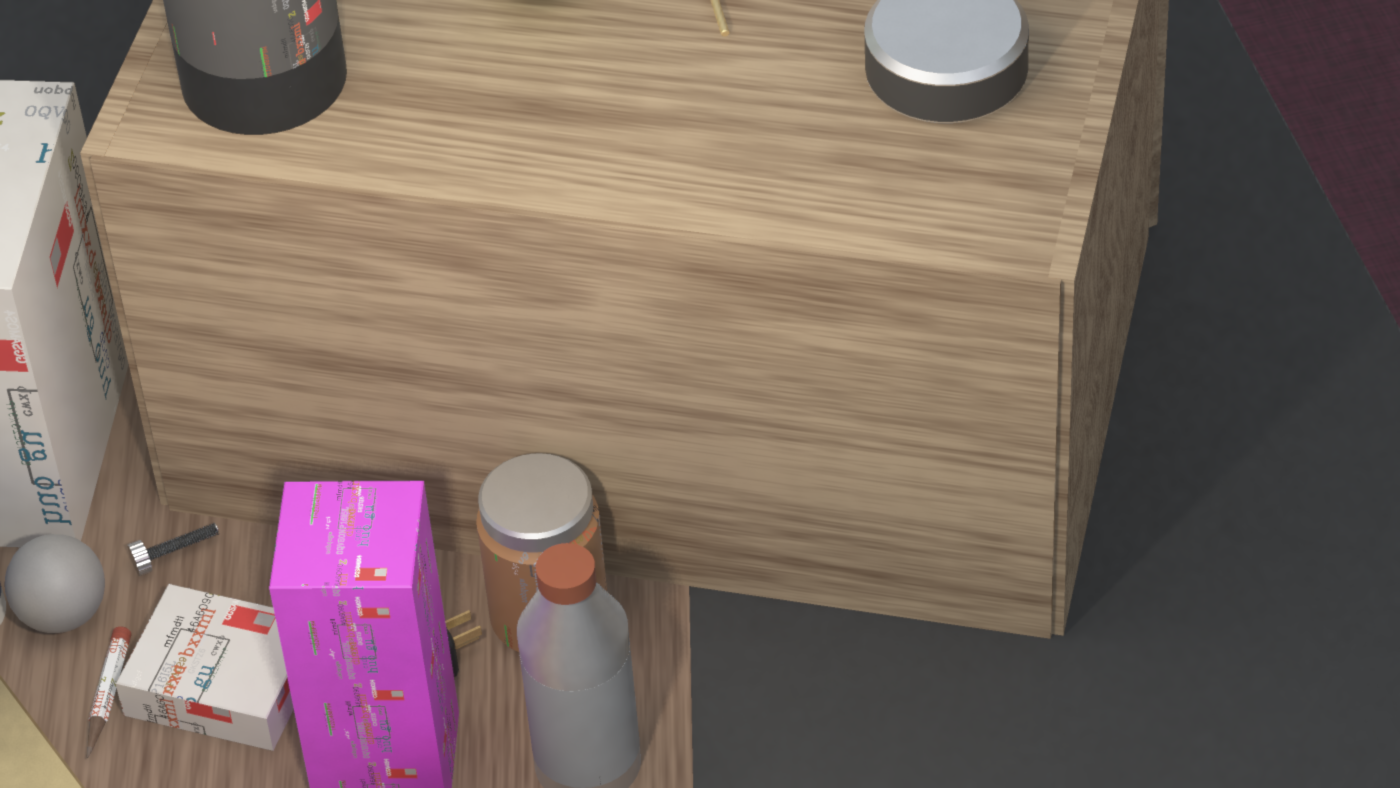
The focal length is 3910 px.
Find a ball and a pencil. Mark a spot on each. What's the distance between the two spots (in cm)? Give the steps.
Ball: pixel (54, 583), depth ≈ 214.0 cm
Pencil: pixel (107, 684), depth ≈ 213.9 cm
Offset across the image ≈ 6.2 cm
Depth offset = 214.0 - 213.9 = 0.1 cm
Distance = sqrt(offset across the image^2 + depth offset^2) = sqrt(6.2^2 + 0.1^2) = 6.2 cm
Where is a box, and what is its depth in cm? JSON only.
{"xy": [365, 635], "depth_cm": 196.7}
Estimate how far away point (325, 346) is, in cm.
209.9
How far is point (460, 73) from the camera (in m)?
2.062
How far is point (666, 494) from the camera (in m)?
2.125
